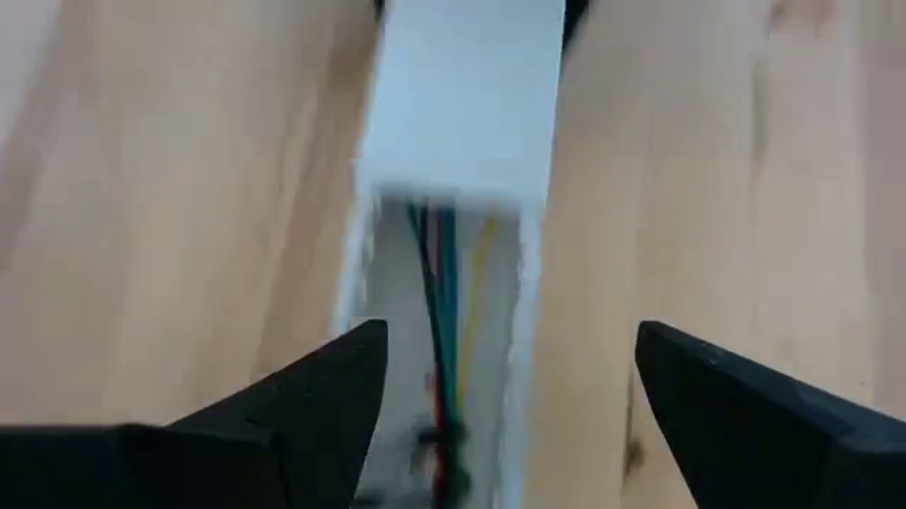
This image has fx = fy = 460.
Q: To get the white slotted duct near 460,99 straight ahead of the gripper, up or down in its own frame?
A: For pointing at the white slotted duct near 460,99, the required vertical shift in the tool frame is up.
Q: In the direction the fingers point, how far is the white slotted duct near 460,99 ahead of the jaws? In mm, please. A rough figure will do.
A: Roughly 42mm.
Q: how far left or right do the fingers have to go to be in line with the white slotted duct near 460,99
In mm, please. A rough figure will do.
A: 9mm to the left to line up with the white slotted duct near 460,99.
